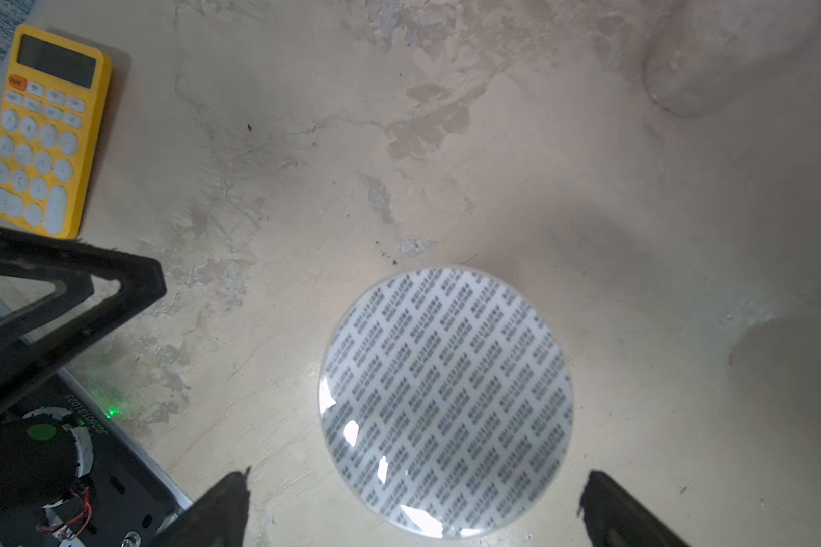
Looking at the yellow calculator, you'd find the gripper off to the right in this shot.
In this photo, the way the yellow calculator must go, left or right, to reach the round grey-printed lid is right.
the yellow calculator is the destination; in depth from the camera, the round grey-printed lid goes farther
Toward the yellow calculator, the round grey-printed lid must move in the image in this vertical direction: up.
